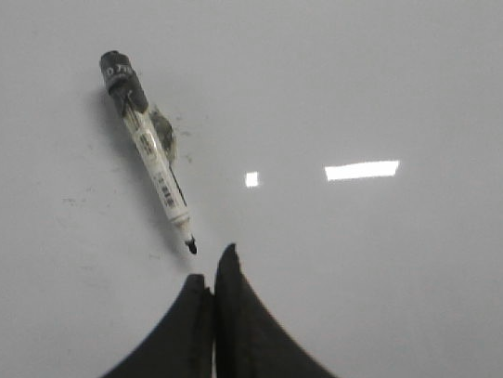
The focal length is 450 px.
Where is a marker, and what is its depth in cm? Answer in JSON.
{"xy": [147, 151], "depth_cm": 29.0}
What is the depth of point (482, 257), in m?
0.315
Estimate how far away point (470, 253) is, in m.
0.316
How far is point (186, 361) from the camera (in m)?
0.078
